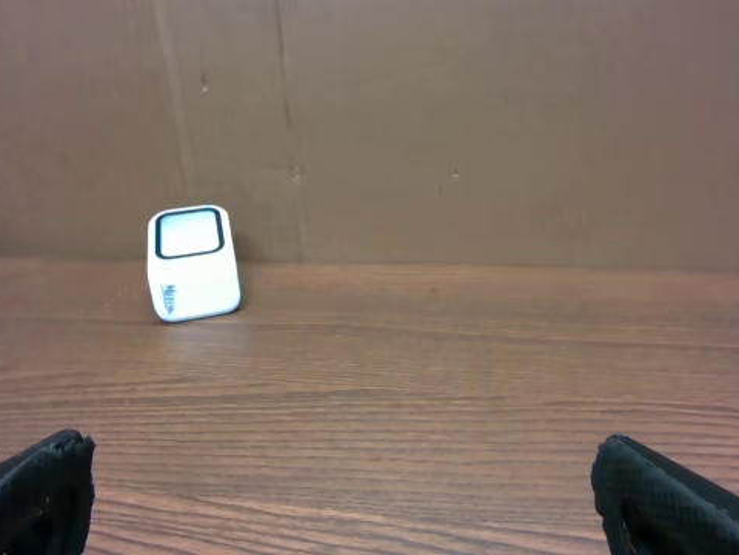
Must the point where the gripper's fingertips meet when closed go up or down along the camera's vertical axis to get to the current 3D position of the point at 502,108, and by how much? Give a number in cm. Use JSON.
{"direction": "up", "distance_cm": 21.9}

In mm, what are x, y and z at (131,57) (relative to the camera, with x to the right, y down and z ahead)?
(-284, -262, 583)

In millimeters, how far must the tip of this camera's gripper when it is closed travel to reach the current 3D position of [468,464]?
268

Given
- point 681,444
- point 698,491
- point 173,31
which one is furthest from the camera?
point 173,31

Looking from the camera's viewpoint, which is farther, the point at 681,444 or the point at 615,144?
the point at 615,144

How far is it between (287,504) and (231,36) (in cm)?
49.3

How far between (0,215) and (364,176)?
542 mm

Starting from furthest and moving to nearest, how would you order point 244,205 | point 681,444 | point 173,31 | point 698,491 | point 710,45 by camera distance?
point 244,205
point 173,31
point 710,45
point 681,444
point 698,491

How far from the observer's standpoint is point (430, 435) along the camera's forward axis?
36.4 cm

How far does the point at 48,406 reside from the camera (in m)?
0.406

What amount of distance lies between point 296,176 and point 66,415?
35.9 centimetres

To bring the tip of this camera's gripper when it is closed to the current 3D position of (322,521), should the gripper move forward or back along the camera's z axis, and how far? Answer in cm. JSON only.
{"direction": "forward", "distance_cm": 20.5}

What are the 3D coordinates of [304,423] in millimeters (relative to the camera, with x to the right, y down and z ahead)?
(-50, 111, 379)

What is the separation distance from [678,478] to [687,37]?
22.28 inches

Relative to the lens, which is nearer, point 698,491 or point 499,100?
point 698,491

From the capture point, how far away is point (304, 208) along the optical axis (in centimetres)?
63.3

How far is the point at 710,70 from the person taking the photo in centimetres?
50.6

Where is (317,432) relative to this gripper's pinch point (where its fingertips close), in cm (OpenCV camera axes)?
(-3.6, 8.0, 27.5)

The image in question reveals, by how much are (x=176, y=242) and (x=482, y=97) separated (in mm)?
370

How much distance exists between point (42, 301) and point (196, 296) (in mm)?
221

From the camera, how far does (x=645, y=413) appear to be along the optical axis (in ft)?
1.233

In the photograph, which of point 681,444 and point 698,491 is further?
point 681,444

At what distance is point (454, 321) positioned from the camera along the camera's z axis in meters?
0.510

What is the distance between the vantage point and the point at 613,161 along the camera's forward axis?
21.86 inches

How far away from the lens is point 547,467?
33.2 centimetres

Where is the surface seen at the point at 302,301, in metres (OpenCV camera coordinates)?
(-0.076, 0.027, 0.560)

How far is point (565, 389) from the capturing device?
405 mm
